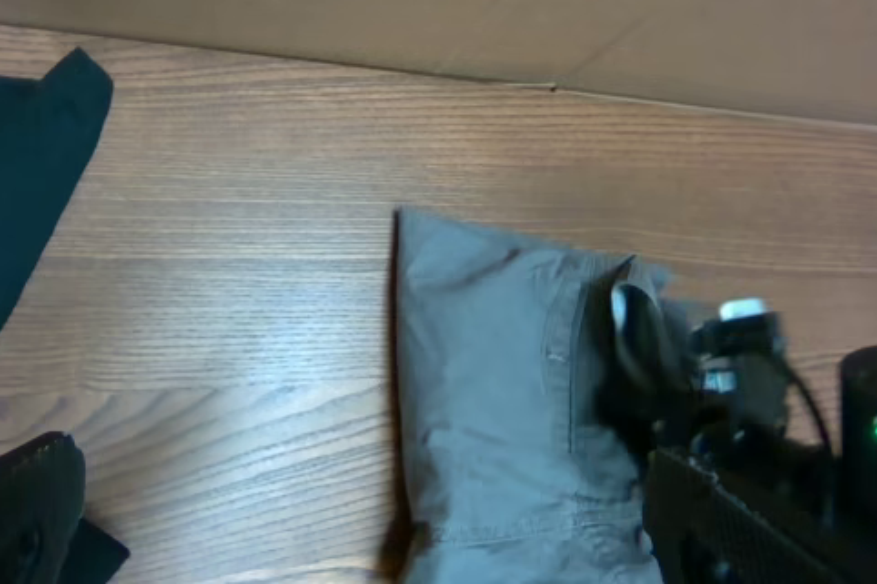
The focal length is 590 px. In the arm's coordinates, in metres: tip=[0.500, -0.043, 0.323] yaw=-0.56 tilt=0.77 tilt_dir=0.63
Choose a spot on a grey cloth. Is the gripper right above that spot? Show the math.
Grey cloth: pixel (521, 472)
Where the gripper would land: (200, 418)
Error right in the image ≈ 0.204 m
Error up in the image ≈ -0.032 m
Image right, in the arm's axes = (cos(yaw), sin(yaw)) = (cos(-0.56), sin(-0.56)) = (0.847, -0.531)
Image up, in the arm's axes = (-sin(yaw), cos(yaw)) = (0.531, 0.847)
Move = error right × image right + error up × image up = 0.204 × (0.847, -0.531) + (-0.032) × (0.531, 0.847) = (0.156, -0.135) m
New position = tip + move = (0.500, -0.043) + (0.156, -0.135) = (0.656, -0.178) m
Distance to move = √(0.156² + (-0.135)²) = 0.206 m
Lined up (within 0.02 m)? 0.206 ≥ 0.02, so no
